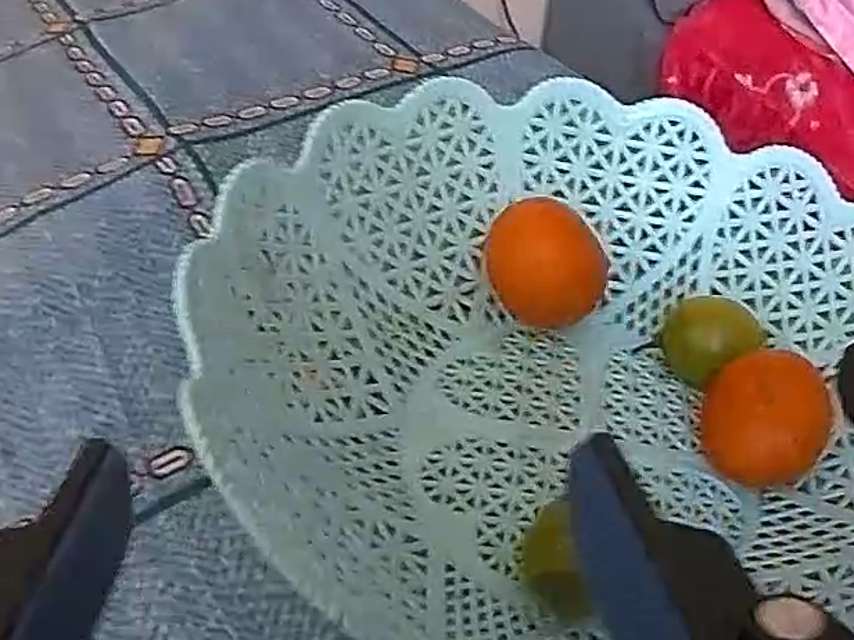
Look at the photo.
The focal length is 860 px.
> The green fruit located at (700, 333) stays put; if you carried the large orange located at (546, 263) there, would you move it right or left across the image?
right
> Would a 8 cm gap between the fingers be too small for the large orange located at (546, 263)? Reply YES or NO.
NO.
> where is the basket located at (384, 432) relative to the green fruit located at (700, 333) in camera left/right, up/down, forward/back terms? (Unit: cm) Count right and down and forward as positive.
-9.1, +2.5, -0.5
> To get the basket located at (384, 432) to the large orange located at (546, 263), which way does it have to go in the frame: down or up?
up
